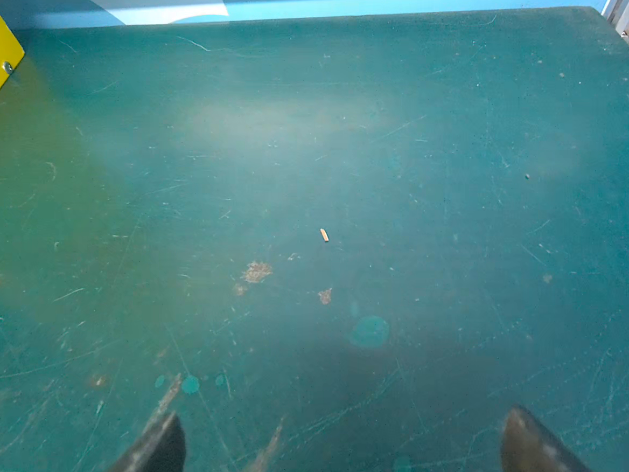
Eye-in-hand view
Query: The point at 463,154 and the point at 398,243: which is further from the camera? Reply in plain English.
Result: In terms of distance to the camera, between the point at 463,154 and the point at 398,243 the larger belongs to the point at 463,154.
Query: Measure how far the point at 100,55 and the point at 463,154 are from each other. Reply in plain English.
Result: As the crow flies, the point at 100,55 to the point at 463,154 is 346mm.
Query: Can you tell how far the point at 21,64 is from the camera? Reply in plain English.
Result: From where the picture was taken, the point at 21,64 is about 356mm away.
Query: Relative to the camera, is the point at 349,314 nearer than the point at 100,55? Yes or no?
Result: Yes.
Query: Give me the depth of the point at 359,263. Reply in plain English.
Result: In this image, the depth of the point at 359,263 is roughly 197mm.
